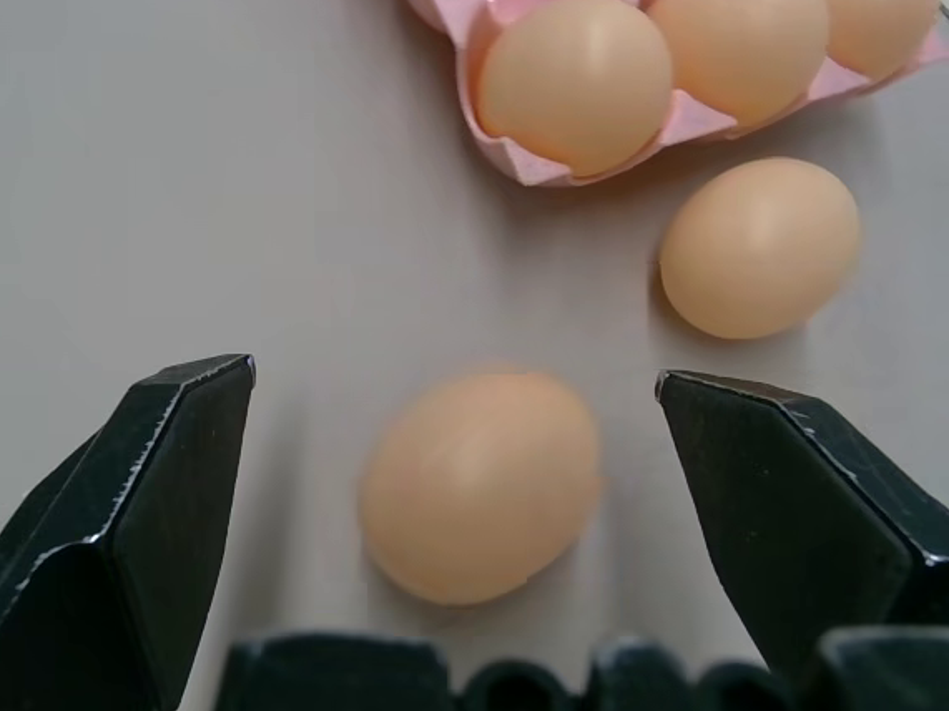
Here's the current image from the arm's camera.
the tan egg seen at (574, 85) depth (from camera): 13 cm
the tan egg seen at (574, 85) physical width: 4 cm
